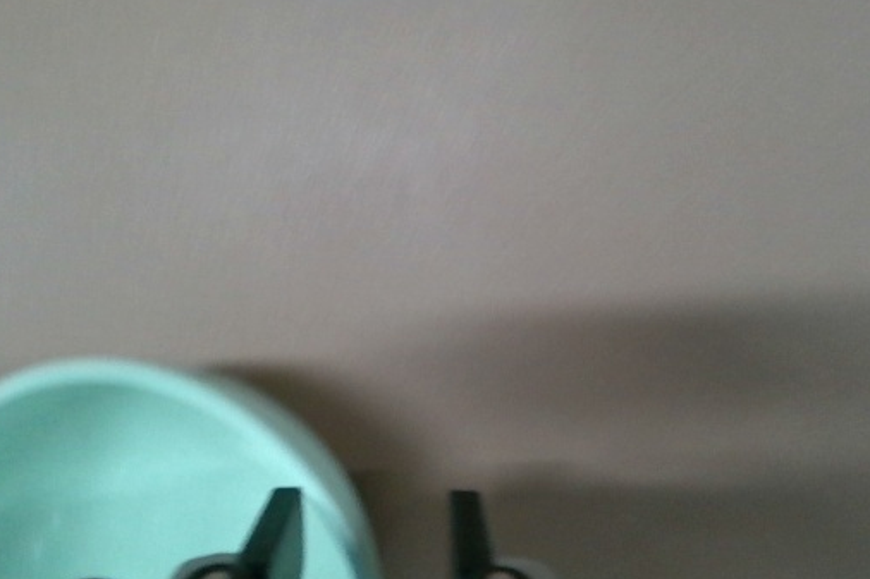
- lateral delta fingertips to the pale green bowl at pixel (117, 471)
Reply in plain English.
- About 84 mm left.
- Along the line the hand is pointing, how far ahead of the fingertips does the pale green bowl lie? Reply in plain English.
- About 45 mm, forward only.
